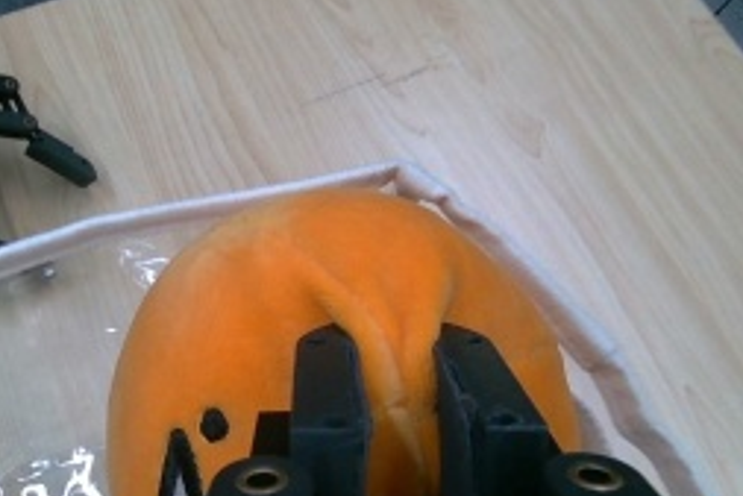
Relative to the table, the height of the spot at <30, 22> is zero centimetres.
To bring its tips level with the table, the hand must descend twenty-five centimetres.
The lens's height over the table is thirty-six centimetres.
